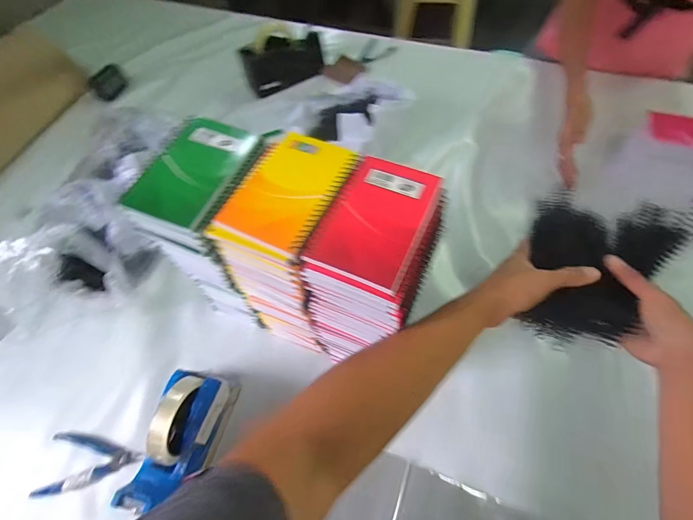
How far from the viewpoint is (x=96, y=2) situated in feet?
3.451

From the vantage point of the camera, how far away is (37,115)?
74.4 cm

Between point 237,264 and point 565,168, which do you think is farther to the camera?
point 565,168

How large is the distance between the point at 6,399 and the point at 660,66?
1399mm

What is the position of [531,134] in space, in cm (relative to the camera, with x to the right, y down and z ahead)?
(40.1, -27.1, 74.6)

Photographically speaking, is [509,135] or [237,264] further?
[509,135]

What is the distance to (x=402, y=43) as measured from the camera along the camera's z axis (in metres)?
0.934

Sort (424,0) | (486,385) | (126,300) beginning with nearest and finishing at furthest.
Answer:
(486,385), (126,300), (424,0)

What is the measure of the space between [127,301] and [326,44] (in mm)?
751

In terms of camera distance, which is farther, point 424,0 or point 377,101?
point 424,0

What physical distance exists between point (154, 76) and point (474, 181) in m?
0.841

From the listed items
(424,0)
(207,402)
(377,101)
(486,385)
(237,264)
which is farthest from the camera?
(424,0)

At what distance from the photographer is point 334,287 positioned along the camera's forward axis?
29.3 cm

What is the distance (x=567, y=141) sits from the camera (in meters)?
0.612

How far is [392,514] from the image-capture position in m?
0.417

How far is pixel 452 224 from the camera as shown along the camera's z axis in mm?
654

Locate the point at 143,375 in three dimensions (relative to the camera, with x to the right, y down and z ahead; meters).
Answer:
(-0.296, 0.168, 0.503)

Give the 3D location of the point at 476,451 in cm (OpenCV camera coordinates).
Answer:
(17.5, 25.6, 46.3)

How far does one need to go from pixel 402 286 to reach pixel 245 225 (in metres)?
0.144

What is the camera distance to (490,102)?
79.9 cm

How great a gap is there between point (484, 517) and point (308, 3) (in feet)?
7.222

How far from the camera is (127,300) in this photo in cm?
54.1

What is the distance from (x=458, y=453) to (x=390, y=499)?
0.108 m
